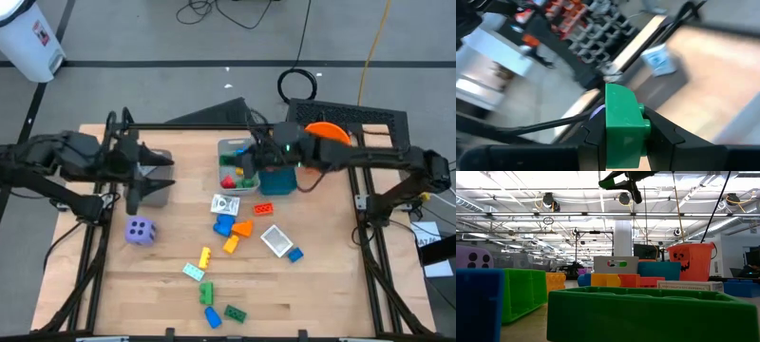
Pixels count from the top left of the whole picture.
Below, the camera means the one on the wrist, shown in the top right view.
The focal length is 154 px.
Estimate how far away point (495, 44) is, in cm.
432.6
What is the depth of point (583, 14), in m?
1.90
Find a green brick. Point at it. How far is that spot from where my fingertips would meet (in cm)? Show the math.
Where the fingertips would meet: at (623, 112), depth ≈ 10.9 cm
Green brick: at (623, 124), depth ≈ 7.5 cm
Forward = object depth - fingertip depth = 7.5 - 10.9 = -3.4 cm
Right of the fingertips ≈ -0.3 cm
Down from the fingertips ≈ 0.0 cm
Distance = √(forward² + right² + down²) = √((-3.4)² + (-0.3)² + 0.0²) = 3.4 cm
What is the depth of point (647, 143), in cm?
8.3
